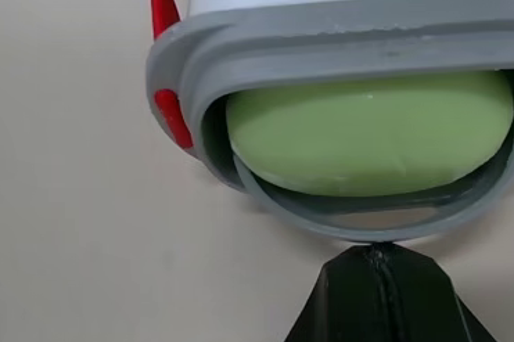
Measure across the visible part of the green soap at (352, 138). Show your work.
Actual span ≈ 4.2 cm
Endpoints: (233, 149), (510, 125)
Span in the image = √((510 − 233)² + (149 − 125)²) = 278 px
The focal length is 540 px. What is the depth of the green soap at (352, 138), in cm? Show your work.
Distance from the camera = focal length × actual span ÷ span in the image = 540 × 4.2 ÷ 278 = 8.2 cm
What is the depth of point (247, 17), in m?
0.077
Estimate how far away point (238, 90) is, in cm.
7.6
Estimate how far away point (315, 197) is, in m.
0.091
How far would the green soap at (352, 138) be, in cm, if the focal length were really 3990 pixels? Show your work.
Distance from the camera = focal length × actual span ÷ span in the image = 3990 × 4.2 ÷ 278 = 60.3 cm
